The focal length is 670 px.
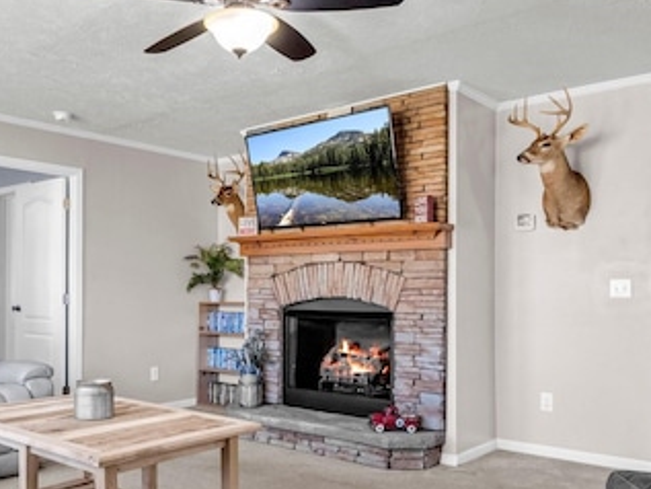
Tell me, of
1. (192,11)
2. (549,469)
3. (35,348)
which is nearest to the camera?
(192,11)

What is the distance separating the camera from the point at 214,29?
2.50 m

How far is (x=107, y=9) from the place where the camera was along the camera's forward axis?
3053 mm

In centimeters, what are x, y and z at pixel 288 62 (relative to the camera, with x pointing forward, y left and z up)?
(385, 22, 100)

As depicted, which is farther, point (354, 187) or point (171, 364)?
point (171, 364)

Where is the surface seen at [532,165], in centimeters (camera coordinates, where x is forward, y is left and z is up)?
(466, -132, 50)

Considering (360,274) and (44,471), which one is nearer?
(44,471)

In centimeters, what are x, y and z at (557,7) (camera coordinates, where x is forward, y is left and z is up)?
(326, -101, 104)

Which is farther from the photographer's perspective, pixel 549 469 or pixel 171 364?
pixel 171 364

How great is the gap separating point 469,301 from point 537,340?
1.77 ft

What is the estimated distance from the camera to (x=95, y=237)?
211 inches

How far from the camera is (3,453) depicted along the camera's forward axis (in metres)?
3.50

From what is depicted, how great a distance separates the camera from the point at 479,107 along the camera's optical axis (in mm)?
4660

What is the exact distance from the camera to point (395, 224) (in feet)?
14.5

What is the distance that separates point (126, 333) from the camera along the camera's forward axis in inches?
218

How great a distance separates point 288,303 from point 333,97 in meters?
1.53

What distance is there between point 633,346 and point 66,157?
420cm

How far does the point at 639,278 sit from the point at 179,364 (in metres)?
3.73

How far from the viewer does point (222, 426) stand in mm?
2431

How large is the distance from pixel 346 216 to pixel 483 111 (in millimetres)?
1122

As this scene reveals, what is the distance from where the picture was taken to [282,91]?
4.41m

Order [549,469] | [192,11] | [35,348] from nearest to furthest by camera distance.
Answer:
[192,11] < [549,469] < [35,348]

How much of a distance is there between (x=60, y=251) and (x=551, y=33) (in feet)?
12.5
